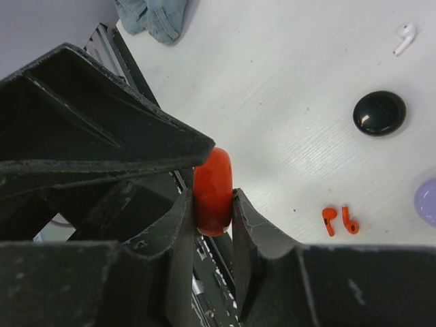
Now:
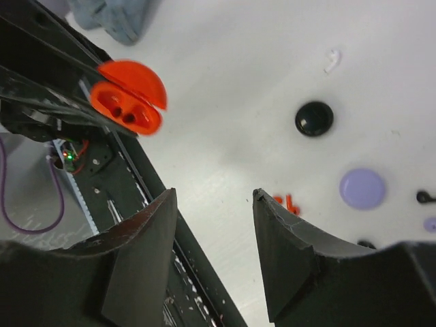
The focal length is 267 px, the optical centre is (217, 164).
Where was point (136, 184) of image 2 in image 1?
[177, 188]
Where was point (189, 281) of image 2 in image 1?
[230, 295]
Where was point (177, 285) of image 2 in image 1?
[217, 299]
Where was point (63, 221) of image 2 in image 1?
hidden
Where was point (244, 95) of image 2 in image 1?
[292, 89]
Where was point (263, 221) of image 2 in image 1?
on the gripper
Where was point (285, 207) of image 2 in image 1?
[341, 220]
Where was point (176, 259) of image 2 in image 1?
[217, 271]
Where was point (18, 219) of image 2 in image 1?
hidden
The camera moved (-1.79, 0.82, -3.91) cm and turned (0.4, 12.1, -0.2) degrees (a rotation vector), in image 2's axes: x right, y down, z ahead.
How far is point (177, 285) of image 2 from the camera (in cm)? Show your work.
Match in image 1: (217, 299)
Lens distortion: small
Without the rotation = (217, 299) rotated by (-0.4, -12.1, 0.2) degrees = (159, 304)
Shift in y = 304 - 285 = 19 px
Pixels from centre = 304 - 164 = 140 px
Depth = (focal length · move down - pixels from centre · move ahead) / shift = (267 · 0.82 - 140 · (-3.91)) / 19 = (218.94 - (-547.4)) / 19 = 766.34 / 19 = 40.3 cm
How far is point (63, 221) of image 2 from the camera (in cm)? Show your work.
Match in image 1: hidden, so can't triangulate
Depth ≈ 50.8 cm
